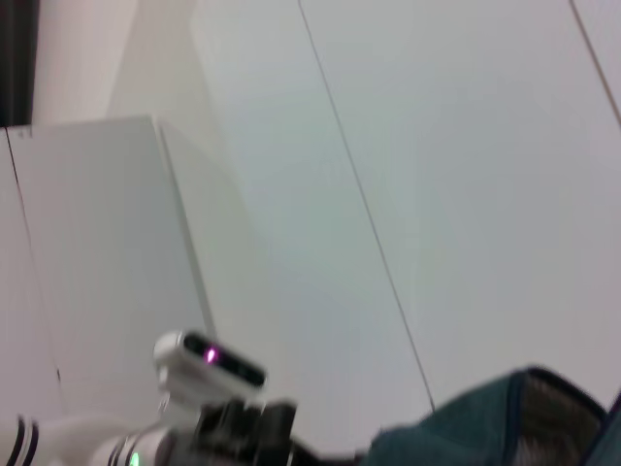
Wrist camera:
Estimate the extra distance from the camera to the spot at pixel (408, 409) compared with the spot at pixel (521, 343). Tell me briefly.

It's 17.0 cm farther away.

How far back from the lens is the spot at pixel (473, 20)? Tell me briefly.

It's about 60.4 cm away.

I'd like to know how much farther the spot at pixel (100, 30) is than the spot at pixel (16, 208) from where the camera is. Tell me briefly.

Close to 45.3 cm.

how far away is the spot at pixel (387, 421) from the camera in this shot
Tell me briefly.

Its depth is about 84.4 cm.

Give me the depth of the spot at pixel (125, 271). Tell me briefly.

Its depth is about 136.6 cm.

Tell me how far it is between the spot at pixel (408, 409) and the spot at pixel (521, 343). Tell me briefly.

Looks like 22.8 cm.

